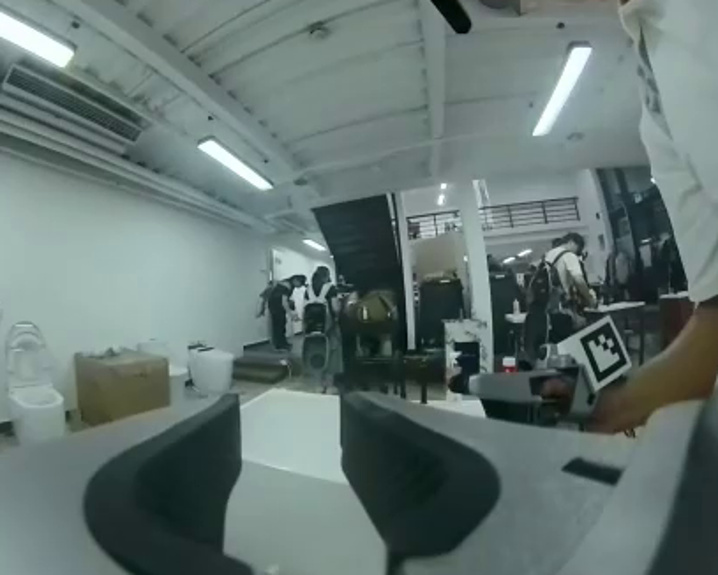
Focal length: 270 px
From the camera's point of view, which is nearer: the spot at (x=288, y=431) or pixel (x=219, y=147)?
Answer:
That would be the spot at (x=288, y=431).
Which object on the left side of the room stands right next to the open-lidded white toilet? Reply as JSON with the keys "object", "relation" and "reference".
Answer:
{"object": "brown cardboard box", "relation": "next to", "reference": "white toilet with its lid up"}
Using depth, how far is the spot at (x=288, y=431) from pixel (x=219, y=147) in metres?
Answer:
Approximately 2.26 m.
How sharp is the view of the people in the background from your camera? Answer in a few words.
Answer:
Soft and somewhat blurry
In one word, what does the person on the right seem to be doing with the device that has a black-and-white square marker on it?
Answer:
Holding
Camera-to-pixel (x=103, y=392) range in metres?
Answer:
It's about 1.46 m away.
